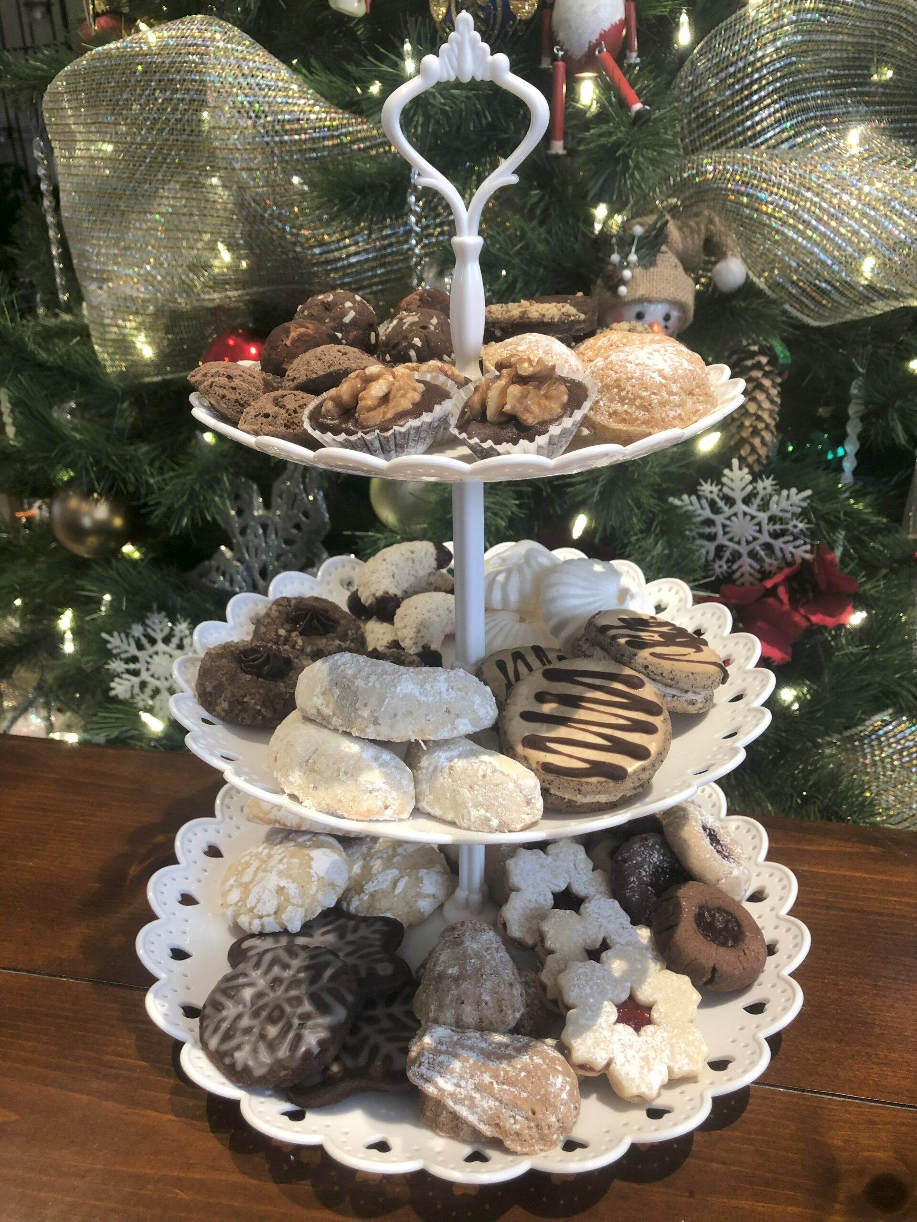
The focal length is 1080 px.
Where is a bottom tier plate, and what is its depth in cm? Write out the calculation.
Pixel: (396, 1117)
Edge pixels: (147, 995), (768, 1054)
Size in the image = √((768 - 147)² + (1054 - 995)²) = 624 px
True size ≈ 22.5 cm
Depth = focal length × true size / size in the image = 1080 × 22.5 / 624 = 38.9 cm
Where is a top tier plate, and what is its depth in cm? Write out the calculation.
Pixel: (485, 468)
Edge pixels: (206, 424), (739, 405)
Size in the image = √((739 - 206)² + (424 - 405)²) = 533 px
True size ≈ 15.3 cm
Depth = focal length × true size / size in the image = 1080 × 15.3 / 533 = 31.0 cm
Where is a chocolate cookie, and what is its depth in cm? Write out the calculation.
Pixel: (347, 945)
Edge pixels: (240, 937), (406, 964)
Size in the image = √((406 - 240)² + (964 - 937)²) = 168 px
True size ≈ 6.6 cm
Depth = focal length × true size / size in the image = 1080 × 6.6 / 168 = 42.4 cm
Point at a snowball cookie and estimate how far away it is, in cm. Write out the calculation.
Pixel: (394, 700)
Edge pixels: (296, 688), (494, 710)
Size in the image = √((494 - 296)² + (710 - 688)²) = 199 px
True size ≈ 6.8 cm
Depth = focal length × true size / size in the image = 1080 × 6.8 / 199 = 36.9 cm
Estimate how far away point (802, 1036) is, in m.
0.415
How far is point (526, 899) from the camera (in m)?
0.439
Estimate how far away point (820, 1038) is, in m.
0.413
